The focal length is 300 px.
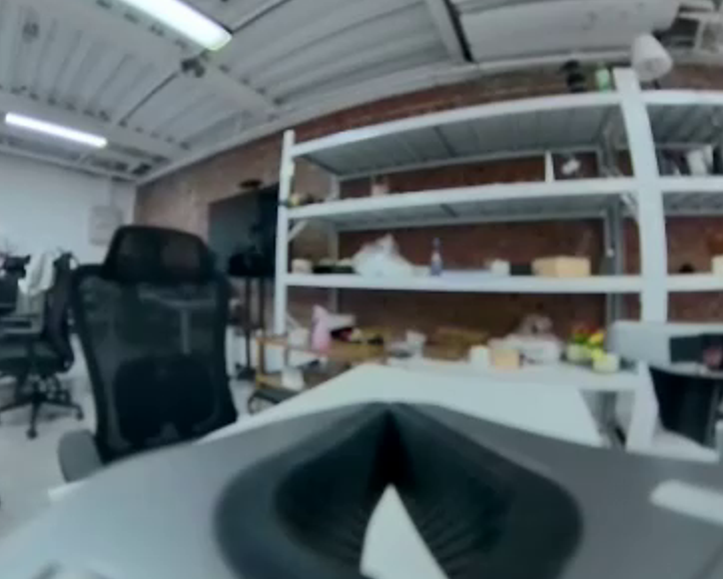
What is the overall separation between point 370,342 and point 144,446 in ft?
3.72

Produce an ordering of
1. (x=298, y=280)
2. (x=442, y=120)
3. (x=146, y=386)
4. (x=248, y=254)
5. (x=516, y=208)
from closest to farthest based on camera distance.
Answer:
(x=146, y=386) < (x=442, y=120) < (x=516, y=208) < (x=298, y=280) < (x=248, y=254)

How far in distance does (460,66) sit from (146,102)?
3444 mm

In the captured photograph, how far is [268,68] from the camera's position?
236.1cm

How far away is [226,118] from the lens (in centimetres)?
327.8

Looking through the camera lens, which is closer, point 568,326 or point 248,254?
point 568,326

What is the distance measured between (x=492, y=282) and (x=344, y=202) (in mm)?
925

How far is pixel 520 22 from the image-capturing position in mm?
1299

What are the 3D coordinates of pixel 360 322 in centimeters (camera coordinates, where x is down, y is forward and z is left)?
(26.3, 238.6, 0.9)

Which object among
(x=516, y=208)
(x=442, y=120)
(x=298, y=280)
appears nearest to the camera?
(x=442, y=120)

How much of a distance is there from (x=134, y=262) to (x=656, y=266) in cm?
194.3

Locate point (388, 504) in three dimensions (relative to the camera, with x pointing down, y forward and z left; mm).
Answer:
(284, 358, -31)

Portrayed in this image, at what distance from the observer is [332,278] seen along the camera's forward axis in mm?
1731

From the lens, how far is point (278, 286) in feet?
6.41

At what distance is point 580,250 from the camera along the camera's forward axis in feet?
5.38

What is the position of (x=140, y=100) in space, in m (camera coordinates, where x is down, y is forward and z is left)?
(-2.079, 2.661, 2.602)

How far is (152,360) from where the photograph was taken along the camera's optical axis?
0.85 m

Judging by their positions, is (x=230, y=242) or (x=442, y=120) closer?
(x=442, y=120)

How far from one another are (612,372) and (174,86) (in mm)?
4252

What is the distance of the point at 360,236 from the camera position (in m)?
2.37

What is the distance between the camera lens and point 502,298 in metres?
1.87

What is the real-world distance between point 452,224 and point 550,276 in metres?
0.96

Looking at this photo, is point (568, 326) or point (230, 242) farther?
point (230, 242)
